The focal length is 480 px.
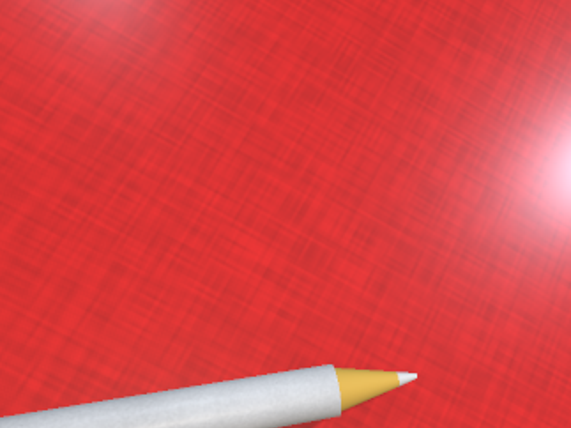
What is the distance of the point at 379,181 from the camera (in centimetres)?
12.7

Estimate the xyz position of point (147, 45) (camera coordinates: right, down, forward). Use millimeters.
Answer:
(-34, -41, 135)

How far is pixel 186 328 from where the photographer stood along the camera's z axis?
11.2 cm

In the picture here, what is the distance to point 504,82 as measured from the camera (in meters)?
0.140

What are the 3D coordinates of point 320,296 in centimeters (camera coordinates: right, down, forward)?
(0.9, 2.1, 11.7)

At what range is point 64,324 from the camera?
0.111 meters

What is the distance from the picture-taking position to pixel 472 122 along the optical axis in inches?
5.32

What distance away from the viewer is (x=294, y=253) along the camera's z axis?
120mm

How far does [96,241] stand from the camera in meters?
0.118

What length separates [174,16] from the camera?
138 mm

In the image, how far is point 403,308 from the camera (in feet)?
0.383

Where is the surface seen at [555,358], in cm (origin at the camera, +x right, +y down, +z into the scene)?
(7.1, 3.8, 11.5)
